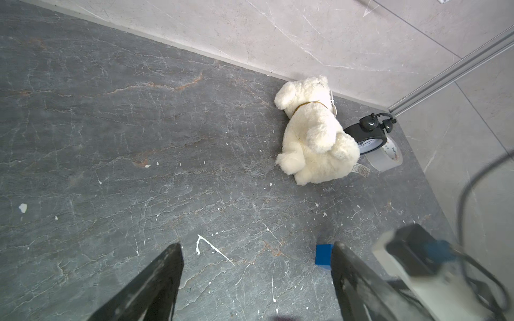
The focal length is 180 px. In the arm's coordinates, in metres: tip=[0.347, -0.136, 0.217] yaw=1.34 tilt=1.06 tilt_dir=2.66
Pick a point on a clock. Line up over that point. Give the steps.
Clock: at (371, 141)
Spot straight below the gripper: (198, 263)
Error right in the picture ≈ 0.347 m
Error up in the picture ≈ 0.238 m
Picture right, in the arm's axes = (cos(yaw), sin(yaw)) = (cos(1.34), sin(1.34)) = (0.229, 0.973)
Picture up, in the arm's axes = (-sin(yaw), cos(yaw)) = (-0.973, 0.229)
Move = error right × picture right + error up × picture up = 0.347 × (0.229, 0.973) + 0.238 × (-0.973, 0.229) = (-0.152, 0.392) m
Target = tip + move = (0.347, -0.136) + (-0.152, 0.392) = (0.195, 0.256) m
Length of the move = √((-0.152)² + 0.392²) = 0.420 m
Lined up to begin with (within 0.02 m)? 0.420 ≥ 0.02, so no
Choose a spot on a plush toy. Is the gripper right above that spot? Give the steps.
Plush toy: at (313, 133)
Spot straight below the gripper: (198, 263)
Error right in the picture ≈ 0.139 m
Error up in the picture ≈ 0.174 m
Picture right, in the arm's axes = (cos(yaw), sin(yaw)) = (cos(1.34), sin(1.34)) = (0.229, 0.973)
Picture up, in the arm's axes = (-sin(yaw), cos(yaw)) = (-0.973, 0.229)
Move = error right × picture right + error up × picture up = 0.139 × (0.229, 0.973) + 0.174 × (-0.973, 0.229) = (-0.137, 0.175) m
Target = tip + move = (0.347, -0.136) + (-0.137, 0.175) = (0.210, 0.039) m
Length of the move = √((-0.137)² + 0.175²) = 0.222 m
Lined up (within 0.02 m)? 0.222 ≥ 0.02, so no
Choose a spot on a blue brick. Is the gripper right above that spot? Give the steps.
Blue brick: at (323, 256)
Spot straight below the gripper: (198, 263)
Error right in the picture ≈ 0.214 m
Error up in the picture ≈ 0.013 m
Picture right, in the arm's axes = (cos(yaw), sin(yaw)) = (cos(1.34), sin(1.34)) = (0.229, 0.973)
Picture up, in the arm's axes = (-sin(yaw), cos(yaw)) = (-0.973, 0.229)
Move = error right × picture right + error up × picture up = 0.214 × (0.229, 0.973) + 0.013 × (-0.973, 0.229) = (0.036, 0.211) m
Target = tip + move = (0.347, -0.136) + (0.036, 0.211) = (0.383, 0.075) m
Length of the move = √(0.036² + 0.211²) = 0.214 m
Lined up (within 0.02 m)? 0.214 ≥ 0.02, so no
